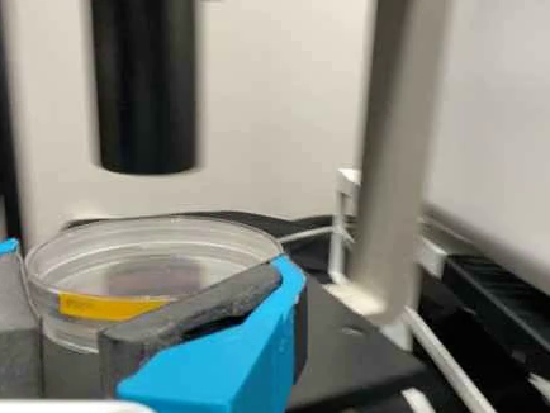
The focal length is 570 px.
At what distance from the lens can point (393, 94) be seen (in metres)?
0.29

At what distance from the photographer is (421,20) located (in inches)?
11.16

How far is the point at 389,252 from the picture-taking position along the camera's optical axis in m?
0.31

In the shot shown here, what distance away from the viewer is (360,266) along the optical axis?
331 millimetres

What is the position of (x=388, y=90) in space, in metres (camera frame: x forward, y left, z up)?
(0.298, -0.059, 0.061)

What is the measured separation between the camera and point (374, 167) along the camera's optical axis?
311 mm

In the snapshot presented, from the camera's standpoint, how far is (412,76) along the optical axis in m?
0.29

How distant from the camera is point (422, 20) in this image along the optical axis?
284 mm

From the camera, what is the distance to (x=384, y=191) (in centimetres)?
30.8

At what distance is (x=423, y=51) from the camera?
0.946ft
